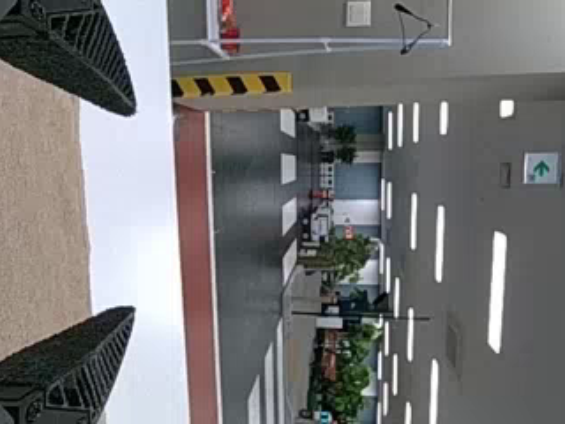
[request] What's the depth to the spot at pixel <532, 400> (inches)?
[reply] Approximately 127.8 inches.
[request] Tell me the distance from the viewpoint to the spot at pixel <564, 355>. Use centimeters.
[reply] It's about 277.6 centimeters away.
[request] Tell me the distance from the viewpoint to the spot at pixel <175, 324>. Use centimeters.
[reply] It's about 65.5 centimeters away.
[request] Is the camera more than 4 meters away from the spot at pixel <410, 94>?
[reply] no
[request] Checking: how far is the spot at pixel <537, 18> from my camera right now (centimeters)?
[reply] That's 182.7 centimeters.
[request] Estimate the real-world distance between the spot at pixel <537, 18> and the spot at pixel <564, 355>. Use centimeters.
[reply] Estimated: 237.1 centimeters.
